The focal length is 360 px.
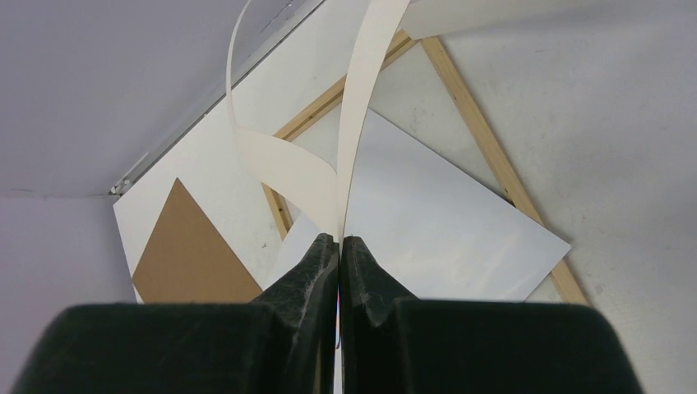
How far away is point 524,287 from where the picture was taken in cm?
38.1

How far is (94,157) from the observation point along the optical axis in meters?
0.747

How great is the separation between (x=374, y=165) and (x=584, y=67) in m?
0.256

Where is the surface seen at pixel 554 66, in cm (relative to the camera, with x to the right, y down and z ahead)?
(21.8, -13.6, 36.9)

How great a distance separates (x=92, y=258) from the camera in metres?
0.828

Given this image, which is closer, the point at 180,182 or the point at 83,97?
the point at 83,97

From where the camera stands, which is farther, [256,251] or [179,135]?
[179,135]

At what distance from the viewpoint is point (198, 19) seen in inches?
20.63

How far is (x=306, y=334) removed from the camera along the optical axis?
0.061 metres

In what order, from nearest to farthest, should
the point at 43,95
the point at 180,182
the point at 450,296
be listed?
the point at 450,296
the point at 43,95
the point at 180,182

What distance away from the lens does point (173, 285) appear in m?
0.747

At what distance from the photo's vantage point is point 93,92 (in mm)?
579

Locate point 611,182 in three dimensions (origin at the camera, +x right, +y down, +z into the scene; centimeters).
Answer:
(25.7, -1.3, 34.1)

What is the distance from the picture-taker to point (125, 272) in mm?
872

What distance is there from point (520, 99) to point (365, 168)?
0.678 feet

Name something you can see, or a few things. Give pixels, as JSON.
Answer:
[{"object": "curled cream sheet", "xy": [288, 164]}]

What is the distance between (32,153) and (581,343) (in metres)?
0.883

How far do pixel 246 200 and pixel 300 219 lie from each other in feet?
0.427
